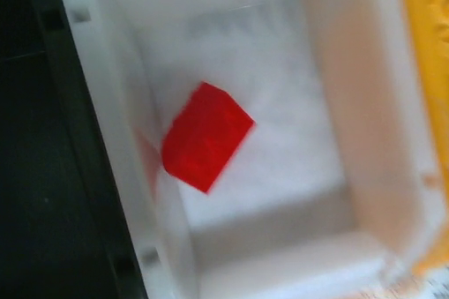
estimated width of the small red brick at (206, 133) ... 0.035 meters
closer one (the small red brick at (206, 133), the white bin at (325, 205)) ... the small red brick
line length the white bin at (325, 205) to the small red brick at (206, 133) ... 0.086 meters
